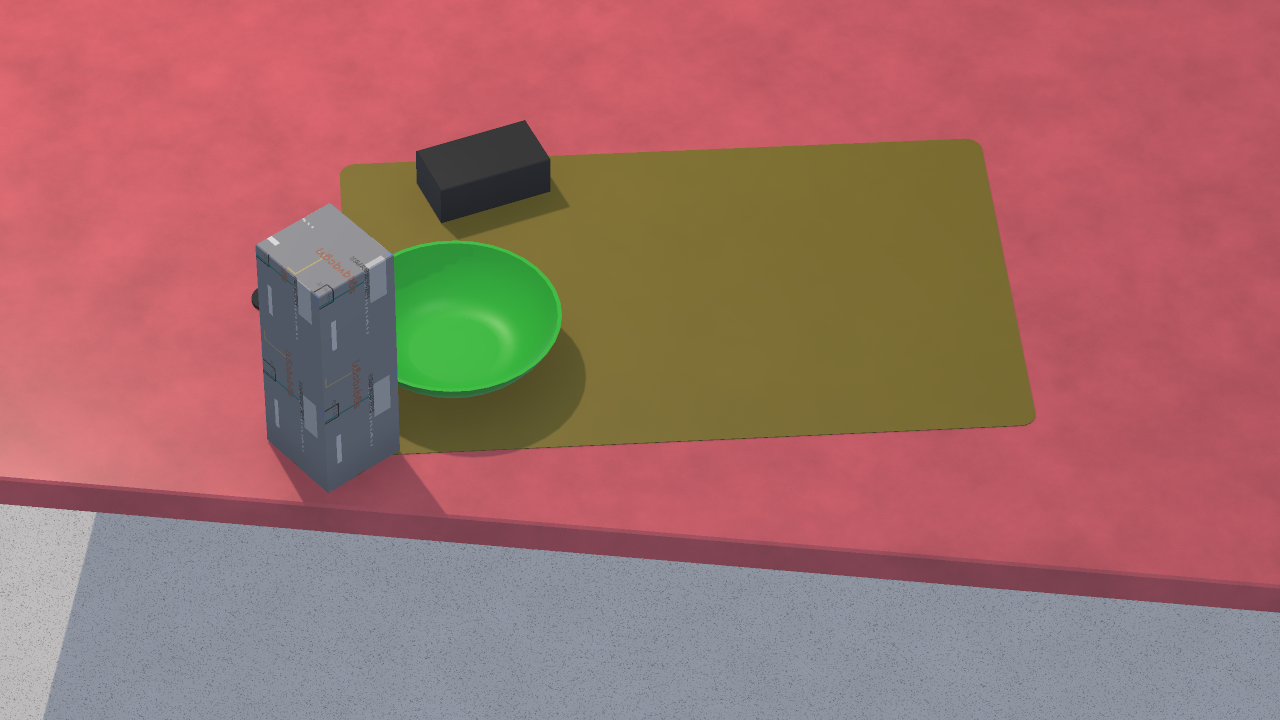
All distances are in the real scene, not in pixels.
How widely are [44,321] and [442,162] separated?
1.078 ft

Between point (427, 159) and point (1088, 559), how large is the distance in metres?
0.614

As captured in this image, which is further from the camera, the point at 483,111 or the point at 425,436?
the point at 483,111

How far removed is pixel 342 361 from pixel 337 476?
111 mm

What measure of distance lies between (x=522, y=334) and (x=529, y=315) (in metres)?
0.016

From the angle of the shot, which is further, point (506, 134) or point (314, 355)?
point (506, 134)

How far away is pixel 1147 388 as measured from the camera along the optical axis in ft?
10.692

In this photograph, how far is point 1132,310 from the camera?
3318 millimetres

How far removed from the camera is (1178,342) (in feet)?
10.808

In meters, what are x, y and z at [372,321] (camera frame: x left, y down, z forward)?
(0.188, -0.027, 3.088)

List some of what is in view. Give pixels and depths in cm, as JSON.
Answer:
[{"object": "bowl", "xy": [470, 318], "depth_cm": 329.3}]

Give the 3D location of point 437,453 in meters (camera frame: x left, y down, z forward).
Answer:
(0.147, 0.068, 3.199)

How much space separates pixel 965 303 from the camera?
3.319 m

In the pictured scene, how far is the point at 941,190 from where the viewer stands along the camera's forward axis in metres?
3.408

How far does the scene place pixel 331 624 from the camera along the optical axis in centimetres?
397.8

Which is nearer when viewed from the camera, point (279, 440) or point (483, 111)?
point (279, 440)

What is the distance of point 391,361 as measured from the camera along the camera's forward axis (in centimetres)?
313.0

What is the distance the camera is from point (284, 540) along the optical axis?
4.051m
